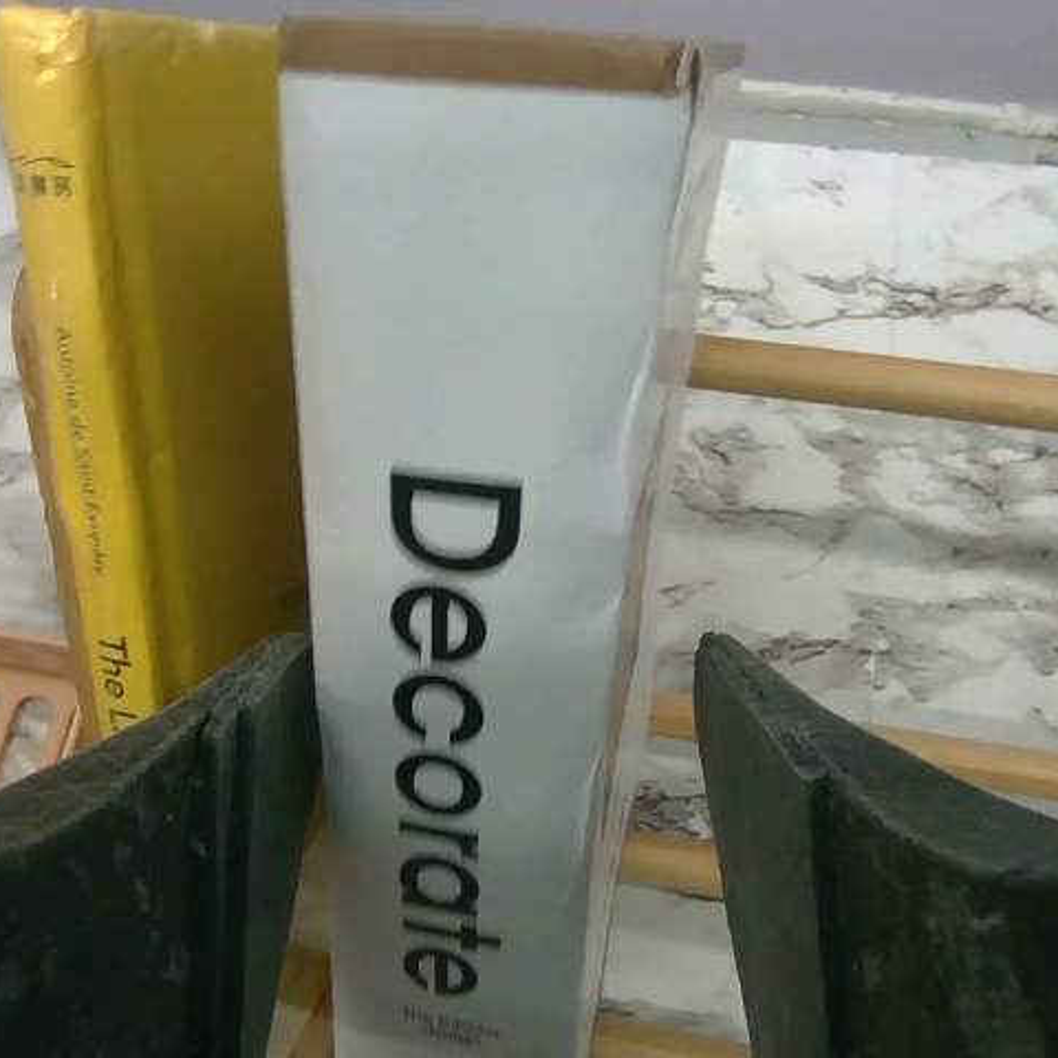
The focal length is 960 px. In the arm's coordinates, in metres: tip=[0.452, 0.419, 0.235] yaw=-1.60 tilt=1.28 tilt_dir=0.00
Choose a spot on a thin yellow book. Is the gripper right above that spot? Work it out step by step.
Thin yellow book: pixel (133, 93)
Spot straight below the gripper: (505, 656)
Offset right in the image ≈ -0.037 m
Offset up in the image ≈ 0.055 m
Image right, in the arm's axes = (cos(yaw), sin(yaw)) = (cos(-1.60), sin(-1.60)) = (-0.029, -1.000)
Image up, in the arm's axes = (-sin(yaw), cos(yaw)) = (1.000, -0.029)
Move = offset right × image right + offset up × image up = -0.037 × (-0.029, -1.000) + 0.055 × (1.000, -0.029) = (0.056, 0.035) m
New position = tip + move = (0.452, 0.419) + (0.056, 0.035) = (0.508, 0.454) m
Length of the move = √(0.056² + 0.035²) = 0.066 m
Lined up (within 0.02 m)? 0.066 ≥ 0.02, so no
